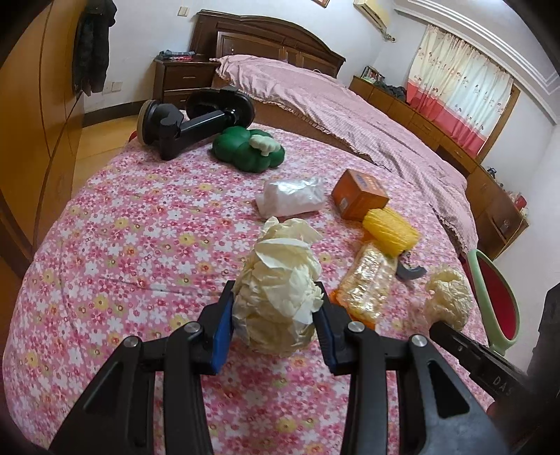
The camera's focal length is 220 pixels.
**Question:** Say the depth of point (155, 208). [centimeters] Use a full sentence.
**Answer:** From the viewpoint of this photo, point (155, 208) is 16.8 cm away.

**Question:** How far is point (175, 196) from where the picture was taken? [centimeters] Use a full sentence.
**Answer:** The camera is separated from point (175, 196) by 18.6 cm.

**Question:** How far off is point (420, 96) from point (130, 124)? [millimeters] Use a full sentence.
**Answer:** Going straight from point (130, 124) to point (420, 96) covers 3572 mm.

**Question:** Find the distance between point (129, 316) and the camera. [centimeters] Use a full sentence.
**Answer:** Seen from the camera, point (129, 316) lies at a depth of 10.8 cm.

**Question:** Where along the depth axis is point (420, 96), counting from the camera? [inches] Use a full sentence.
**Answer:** The distance between the lens and point (420, 96) is 85.1 in.

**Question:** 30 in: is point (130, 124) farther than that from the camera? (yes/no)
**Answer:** Yes.

